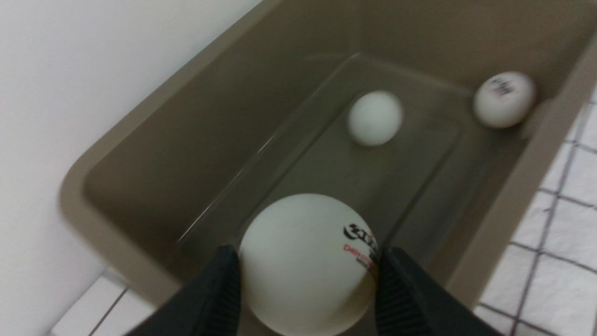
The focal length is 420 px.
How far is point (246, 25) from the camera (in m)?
0.292
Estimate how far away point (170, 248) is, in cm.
30.8
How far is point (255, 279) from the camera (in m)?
0.108
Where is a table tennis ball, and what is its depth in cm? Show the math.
Location: (308, 253)
Endpoints: (240, 264), (376, 264)
Size in pixels = 376 - 240 = 136 px
True size ≈ 3.6 cm
Depth = focal length · true size / size in pixels = 420 · 3.6 / 136 = 11.1 cm
